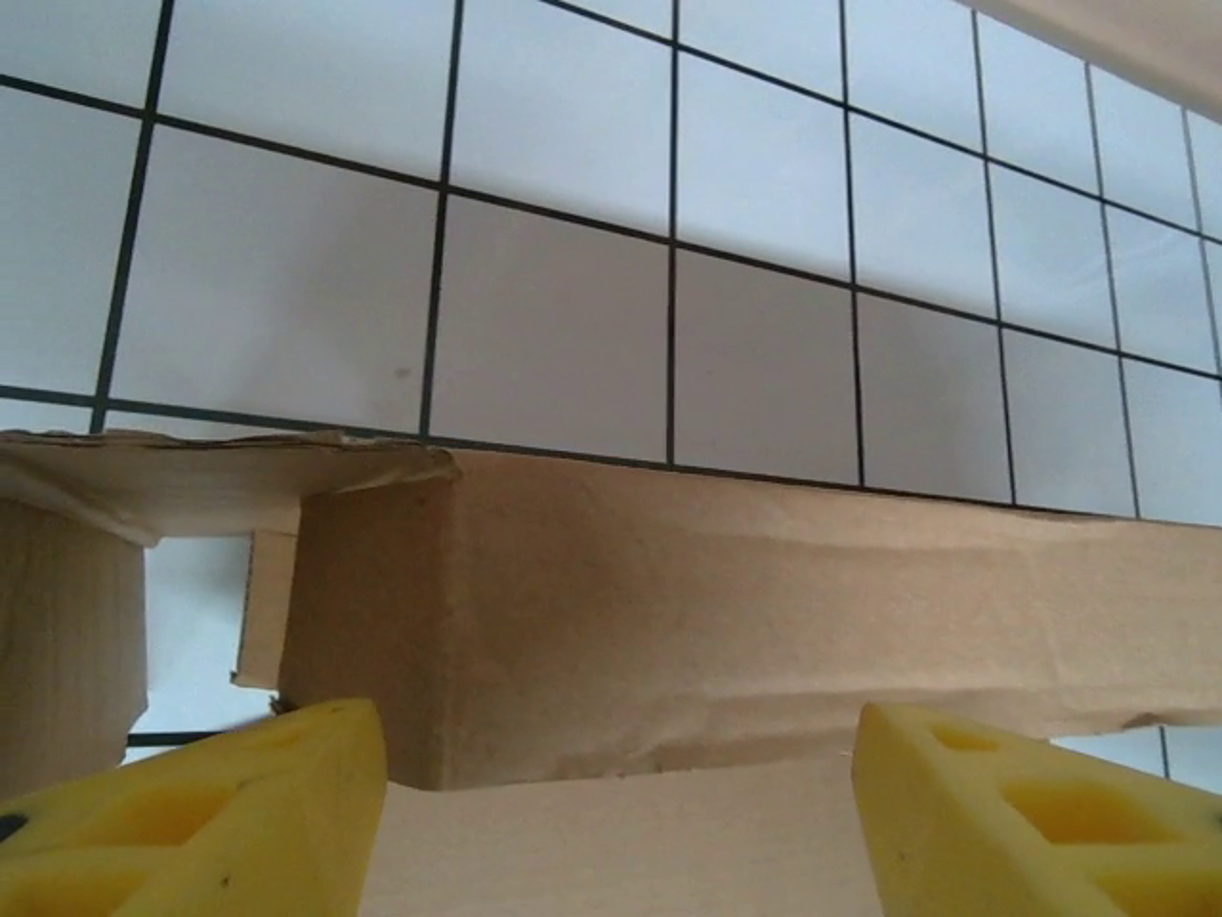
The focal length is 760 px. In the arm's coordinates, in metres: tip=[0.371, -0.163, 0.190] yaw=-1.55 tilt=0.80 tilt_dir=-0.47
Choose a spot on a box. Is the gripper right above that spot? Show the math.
Box: at (554, 625)
Going straight down, the gripper lands at: (570, 724)
Offset right in the picture ≈ -0.003 m
Offset up in the picture ≈ 0.014 m
Picture right, in the arm's axes = (cos(yaw), sin(yaw)) = (cos(-1.55), sin(-1.55)) = (0.021, -1.000)
Picture up, in the arm's axes = (-sin(yaw), cos(yaw)) = (1.000, 0.021)
Move = offset right * picture right + offset up * picture up = -0.003 * (0.021, -1.000) + 0.014 * (1.000, 0.021) = (0.014, 0.003) m
New position = tip + move = (0.371, -0.163) + (0.014, 0.003) = (0.385, -0.160) m
Length of the move = sqrt(0.014^2 + 0.003^2) = 0.014 m
Lined up (within 0.02 m)? 0.014 < 0.02, so yes
